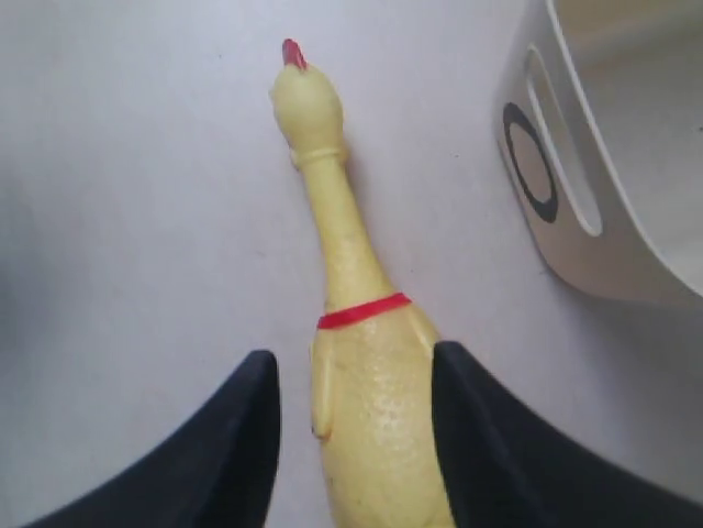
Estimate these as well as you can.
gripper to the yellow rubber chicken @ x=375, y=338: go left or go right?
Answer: right
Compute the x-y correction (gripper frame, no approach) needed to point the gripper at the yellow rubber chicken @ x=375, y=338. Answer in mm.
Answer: 11 millimeters to the right / 55 millimeters down
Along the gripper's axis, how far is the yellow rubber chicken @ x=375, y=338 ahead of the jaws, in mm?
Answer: approximately 116 millimeters
